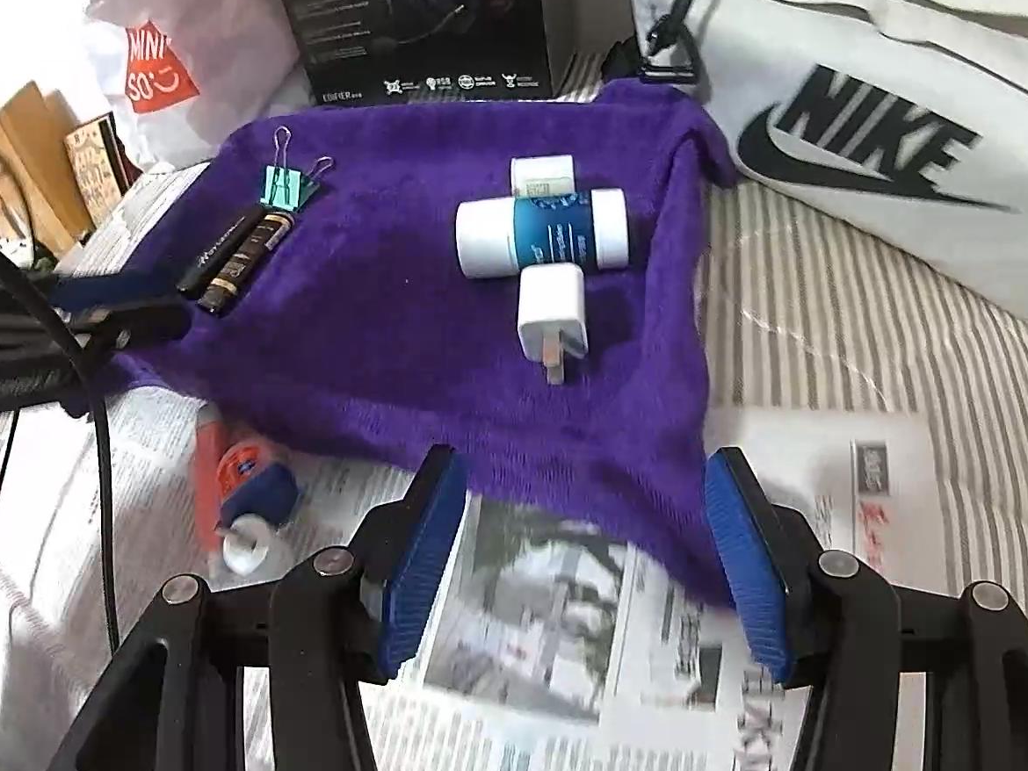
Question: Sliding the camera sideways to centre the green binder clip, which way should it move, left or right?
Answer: left

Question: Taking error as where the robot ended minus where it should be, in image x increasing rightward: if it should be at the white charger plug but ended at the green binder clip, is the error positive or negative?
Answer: negative

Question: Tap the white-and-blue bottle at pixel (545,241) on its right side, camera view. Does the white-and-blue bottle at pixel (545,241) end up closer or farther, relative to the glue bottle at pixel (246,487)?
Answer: closer

